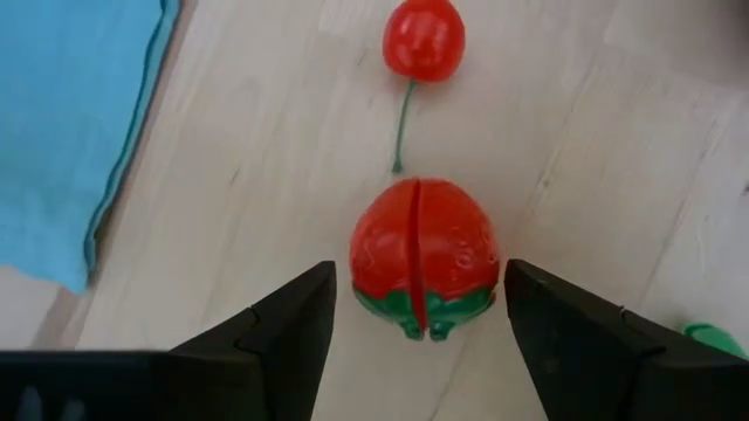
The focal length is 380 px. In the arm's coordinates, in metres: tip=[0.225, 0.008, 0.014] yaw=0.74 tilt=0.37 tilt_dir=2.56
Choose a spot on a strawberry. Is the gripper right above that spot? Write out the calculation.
Strawberry: pixel (423, 254)
Spot straight below the gripper: (412, 280)
Offset right in the image ~ 0.003 m
Offset up in the image ~ 0.009 m
Image right, in the arm's axes = (cos(yaw), sin(yaw)) = (cos(0.74), sin(0.74)) = (0.738, 0.674)
Image up, in the arm's axes = (-sin(yaw), cos(yaw)) = (-0.674, 0.738)
Move = offset right * image right + offset up * image up = 0.003 * (0.738, 0.674) + 0.009 * (-0.674, 0.738) = (-0.004, 0.009) m
Target = tip + move = (0.225, 0.008) + (-0.004, 0.009) = (0.221, 0.017) m
Length of the move = sqrt((-0.004)**2 + 0.009**2) = 0.010 m
Lined up (within 0.02 m)? 0.010 < 0.02, so yes
